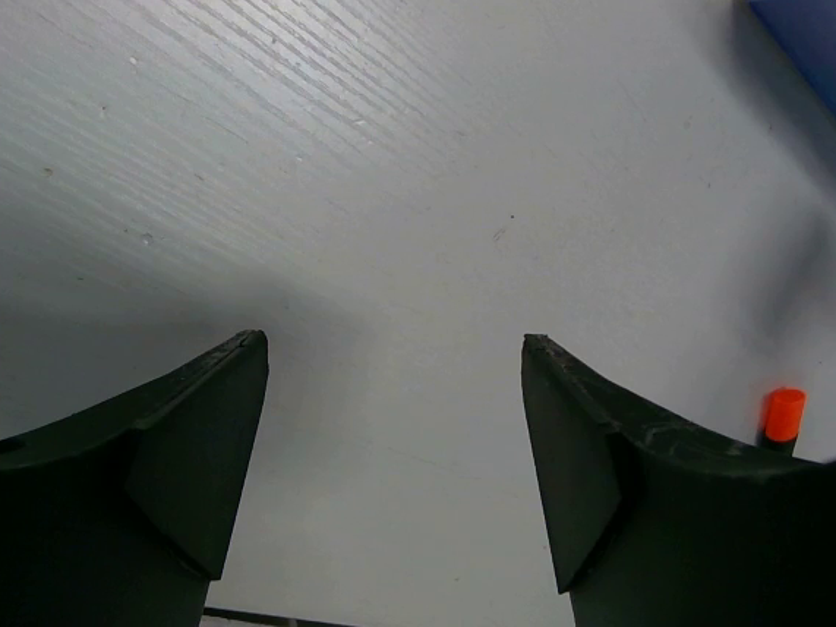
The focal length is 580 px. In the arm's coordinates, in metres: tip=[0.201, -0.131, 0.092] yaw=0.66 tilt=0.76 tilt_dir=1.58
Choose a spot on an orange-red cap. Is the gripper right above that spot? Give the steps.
Orange-red cap: at (785, 403)
Spot straight below the gripper: (291, 269)
Error right in the picture ≈ 0.341 m
Error up in the picture ≈ -0.142 m
Picture right, in the arm's axes = (cos(yaw), sin(yaw)) = (cos(0.66), sin(0.66)) = (0.790, 0.613)
Picture up, in the arm's axes = (-sin(yaw), cos(yaw)) = (-0.613, 0.790)
Move = error right × picture right + error up × picture up = 0.341 × (0.790, 0.613) + (-0.142) × (-0.613, 0.790) = (0.356, 0.097) m
Target = tip + move = (0.201, -0.131) + (0.356, 0.097) = (0.557, -0.034) m
Length of the move = √(0.356² + 0.097²) = 0.369 m
Lined up (within 0.02 m)? 0.369 ≥ 0.02, so no
